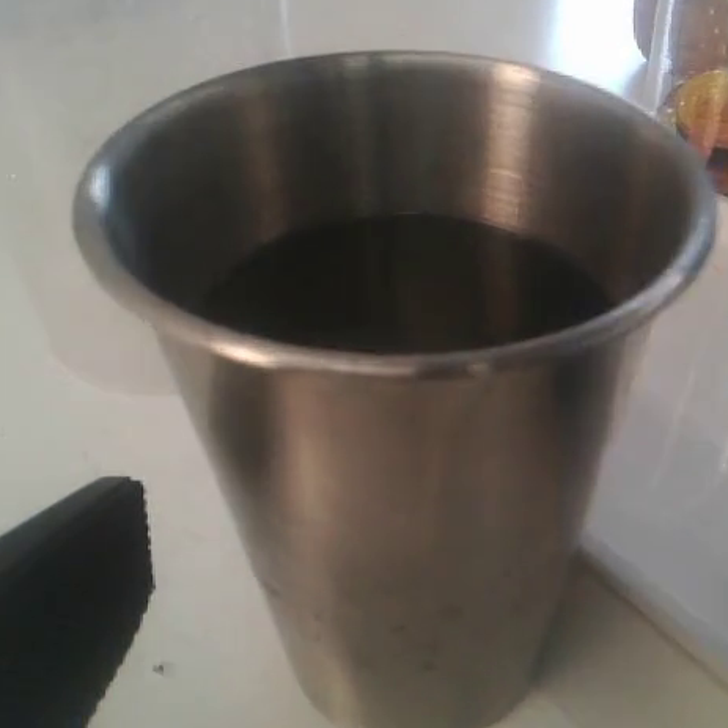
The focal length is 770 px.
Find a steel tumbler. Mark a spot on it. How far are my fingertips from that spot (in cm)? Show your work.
Where the fingertips would meet: at (454, 522), depth: about 12.0 cm
Steel tumbler: at (401, 398), depth: about 8.0 cm
Ahead = object depth - fingertip depth = 8.0 - 12.0 = -4.0 cm
Right of the fingertips: about -0.6 cm
Down from the fingertips: about -2.3 cm
Straight-line distance = sqrt(ahead^2 + right^2 + down^2) = sqrt((-4.0)^2 + (-0.6)^2 + (-2.3)^2) = 4.7 cm
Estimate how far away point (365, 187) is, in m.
0.15
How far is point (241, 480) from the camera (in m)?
0.10
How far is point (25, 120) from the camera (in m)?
0.18
